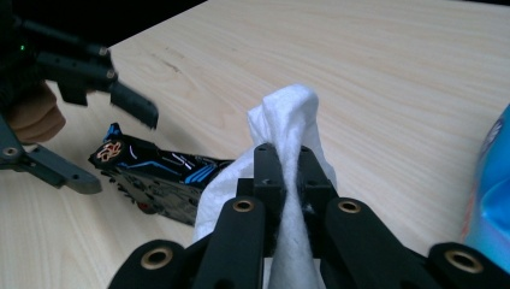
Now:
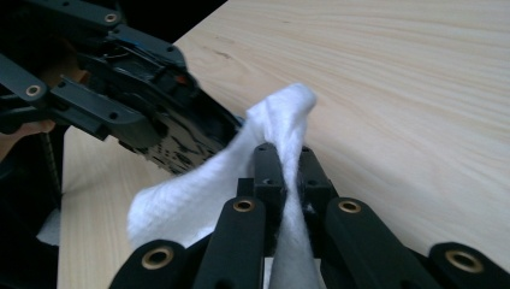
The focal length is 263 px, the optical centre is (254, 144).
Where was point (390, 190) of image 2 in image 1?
hidden
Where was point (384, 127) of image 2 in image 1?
hidden
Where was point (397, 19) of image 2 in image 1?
[320, 70]
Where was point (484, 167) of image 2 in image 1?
[359, 188]
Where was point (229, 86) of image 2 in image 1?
[176, 98]
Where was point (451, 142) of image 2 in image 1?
[343, 169]
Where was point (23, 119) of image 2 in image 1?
moved
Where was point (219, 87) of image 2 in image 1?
[166, 98]
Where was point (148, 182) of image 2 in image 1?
hidden
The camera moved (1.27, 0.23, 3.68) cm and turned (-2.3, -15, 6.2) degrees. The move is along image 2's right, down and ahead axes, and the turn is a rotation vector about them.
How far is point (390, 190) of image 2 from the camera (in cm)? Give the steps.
Match in image 1: hidden, so can't triangulate
Depth by eye ≈ 14.3 cm
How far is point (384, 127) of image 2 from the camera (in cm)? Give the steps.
Match in image 1: hidden, so can't triangulate
Depth by eye ≈ 17.0 cm
